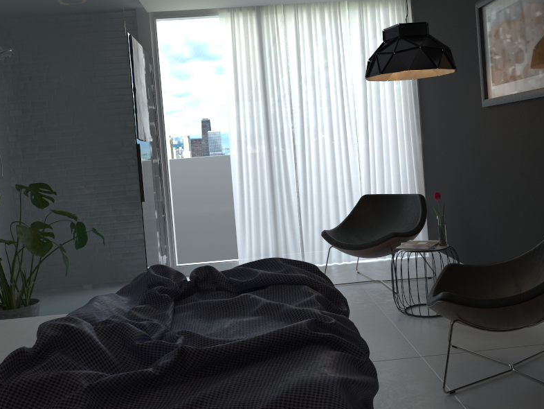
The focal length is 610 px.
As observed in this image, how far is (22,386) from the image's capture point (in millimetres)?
1703

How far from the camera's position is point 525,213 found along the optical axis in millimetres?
3764

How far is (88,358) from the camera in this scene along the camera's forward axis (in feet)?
6.24

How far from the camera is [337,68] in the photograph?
575cm

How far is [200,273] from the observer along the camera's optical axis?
2.82 meters

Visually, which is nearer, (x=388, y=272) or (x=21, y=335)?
(x=21, y=335)

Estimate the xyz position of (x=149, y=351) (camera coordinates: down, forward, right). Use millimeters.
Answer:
(467, 1999, -393)

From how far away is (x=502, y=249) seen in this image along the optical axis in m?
4.17

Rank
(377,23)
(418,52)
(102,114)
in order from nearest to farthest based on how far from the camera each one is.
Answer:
(418,52) → (102,114) → (377,23)

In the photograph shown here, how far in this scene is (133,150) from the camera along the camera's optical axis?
461cm

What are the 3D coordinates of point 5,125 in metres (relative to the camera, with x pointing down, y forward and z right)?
(-0.59, 4.55, -1.96)

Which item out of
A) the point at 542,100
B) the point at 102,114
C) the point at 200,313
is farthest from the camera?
the point at 102,114

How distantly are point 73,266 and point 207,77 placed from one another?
2.21 metres

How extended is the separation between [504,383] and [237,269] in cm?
134

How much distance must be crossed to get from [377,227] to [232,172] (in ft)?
4.84

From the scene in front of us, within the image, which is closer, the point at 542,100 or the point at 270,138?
the point at 542,100

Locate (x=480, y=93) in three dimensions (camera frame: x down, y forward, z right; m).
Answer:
(-0.79, 4.28, 1.49)

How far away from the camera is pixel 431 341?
3494 millimetres

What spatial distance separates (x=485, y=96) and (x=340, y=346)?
2.76 m

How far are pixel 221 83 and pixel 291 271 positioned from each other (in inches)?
136

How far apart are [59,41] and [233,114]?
1777 millimetres

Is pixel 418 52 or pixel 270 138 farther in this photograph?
pixel 270 138

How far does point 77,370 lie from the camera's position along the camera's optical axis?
1.77 metres
